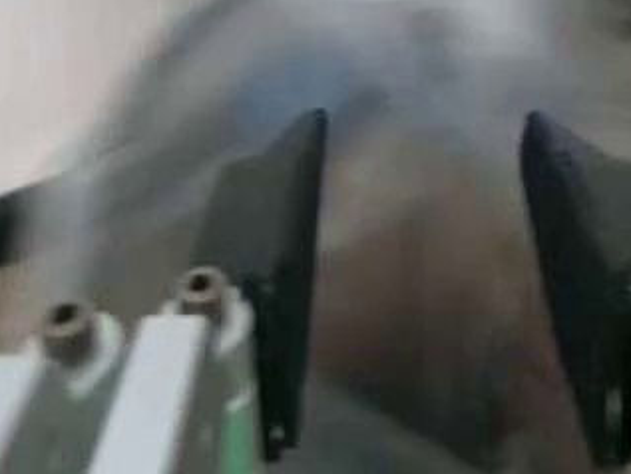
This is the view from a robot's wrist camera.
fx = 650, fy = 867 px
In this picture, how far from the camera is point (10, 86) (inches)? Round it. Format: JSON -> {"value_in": 16}
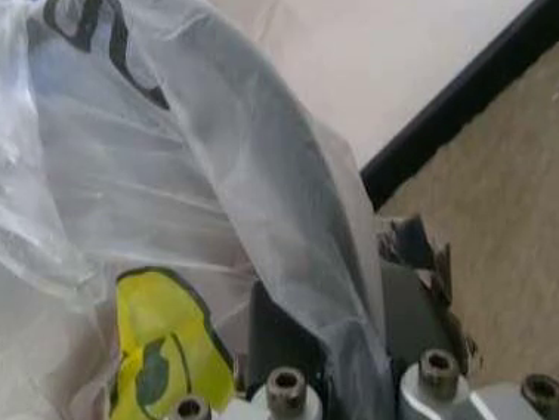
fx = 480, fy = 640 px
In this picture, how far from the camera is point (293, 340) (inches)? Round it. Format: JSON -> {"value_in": 4}
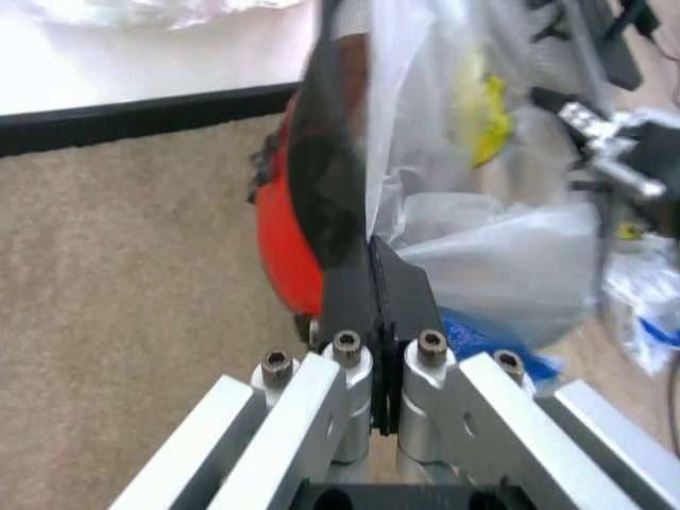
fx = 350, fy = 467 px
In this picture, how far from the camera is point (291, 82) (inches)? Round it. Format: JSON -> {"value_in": 23}
